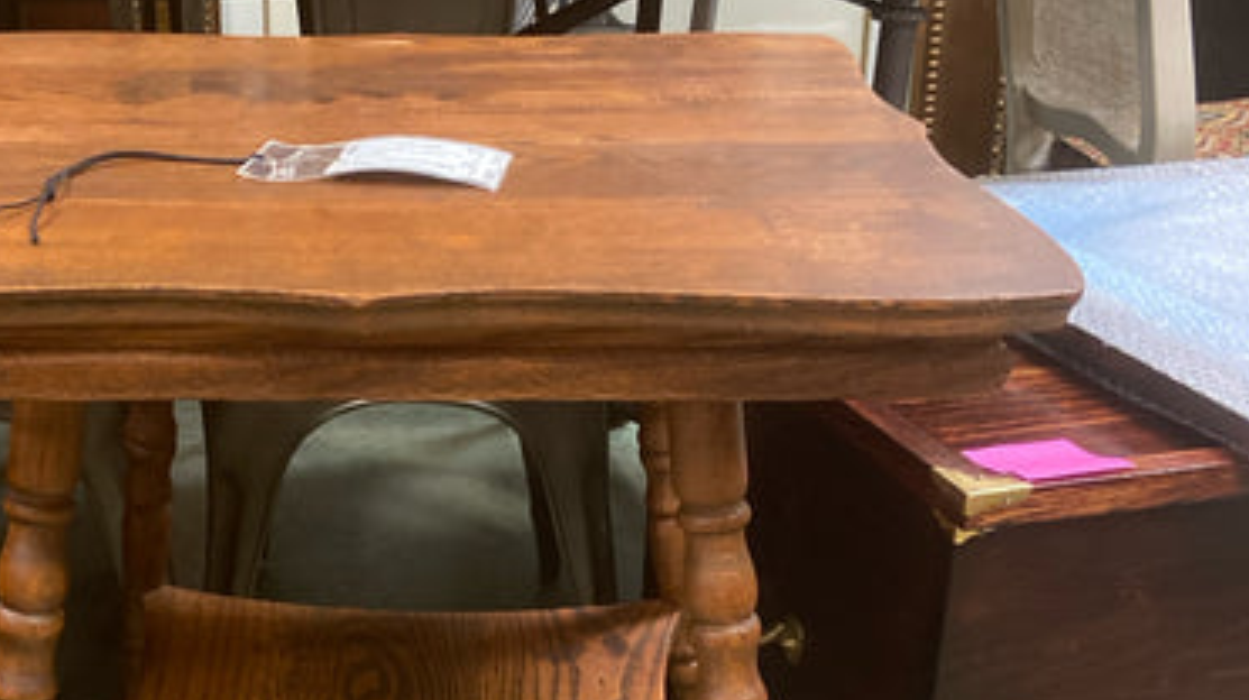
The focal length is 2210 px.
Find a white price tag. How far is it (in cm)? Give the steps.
Pixel: (382, 159)
Edge pixels: (247, 159), (510, 159)
Apparent span = 510 - 247 = 263 px
True span: about 13.7 cm
Depth = focal length * true span / apparent span = 2210 * 13.7 / 263 = 115.1 cm
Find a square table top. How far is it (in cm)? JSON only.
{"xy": [382, 277], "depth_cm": 100.6}
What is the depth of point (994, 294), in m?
0.991
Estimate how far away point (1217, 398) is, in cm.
136.9
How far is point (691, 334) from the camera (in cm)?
101.1
